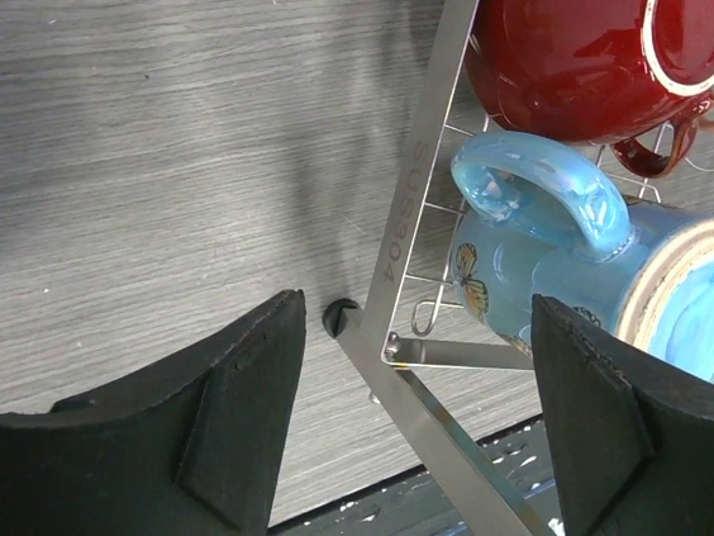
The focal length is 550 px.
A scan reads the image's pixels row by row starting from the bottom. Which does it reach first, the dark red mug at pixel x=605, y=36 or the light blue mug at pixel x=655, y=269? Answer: the light blue mug
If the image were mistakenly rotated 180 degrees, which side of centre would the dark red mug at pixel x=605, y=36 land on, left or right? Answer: left
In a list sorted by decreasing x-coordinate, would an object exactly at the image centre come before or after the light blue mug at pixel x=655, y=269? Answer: after
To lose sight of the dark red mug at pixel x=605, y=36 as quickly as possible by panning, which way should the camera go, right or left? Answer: left
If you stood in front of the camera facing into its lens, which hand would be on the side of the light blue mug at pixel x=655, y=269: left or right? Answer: left
